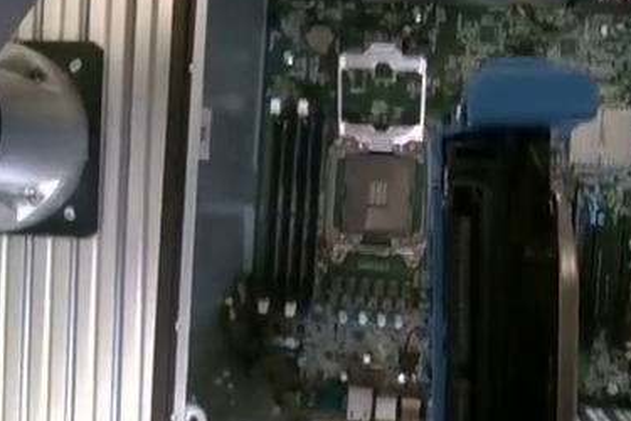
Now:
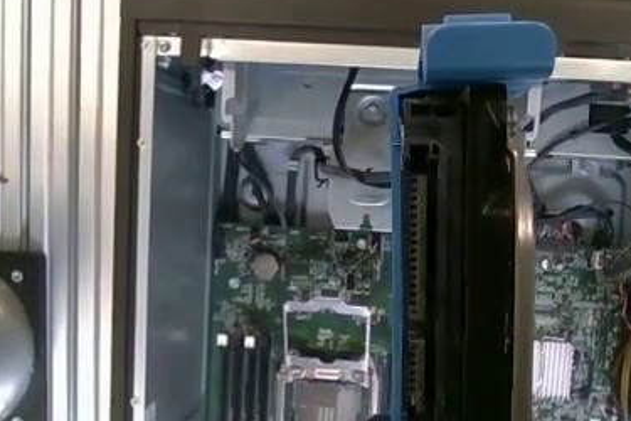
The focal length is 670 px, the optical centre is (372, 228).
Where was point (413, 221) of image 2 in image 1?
moved
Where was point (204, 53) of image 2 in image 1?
out of view
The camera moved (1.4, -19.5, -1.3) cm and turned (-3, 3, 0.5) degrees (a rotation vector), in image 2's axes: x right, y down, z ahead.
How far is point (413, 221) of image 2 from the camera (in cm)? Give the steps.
Same point in image 1: it moved, so can't triangulate
Estimated depth ~ 11.8 cm
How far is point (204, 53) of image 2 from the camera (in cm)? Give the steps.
Same point in image 1: out of view, so can't triangulate
Estimated depth ~ 34.3 cm
